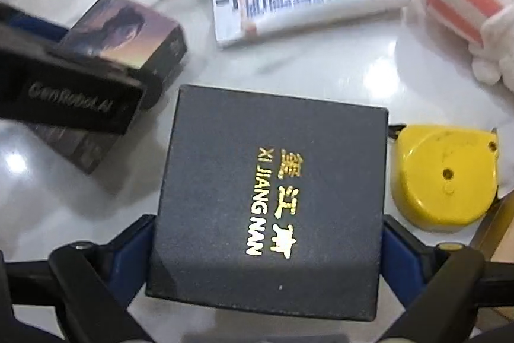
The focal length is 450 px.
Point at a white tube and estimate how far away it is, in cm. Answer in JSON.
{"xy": [257, 0], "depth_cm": 24.4}
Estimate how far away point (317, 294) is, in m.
0.11
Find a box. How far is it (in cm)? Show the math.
Location: (270, 217)
Endpoints: (161, 191), (381, 217)
Apparent size = sqrt((381 - 161)^2 + (217 - 191)^2) = 222 px
True size: about 6.3 cm
Distance from the camera = focal length * true size / apparent size = 450 * 6.3 / 222 = 12.8 cm
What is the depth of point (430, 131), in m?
0.20
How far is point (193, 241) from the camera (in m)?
0.12
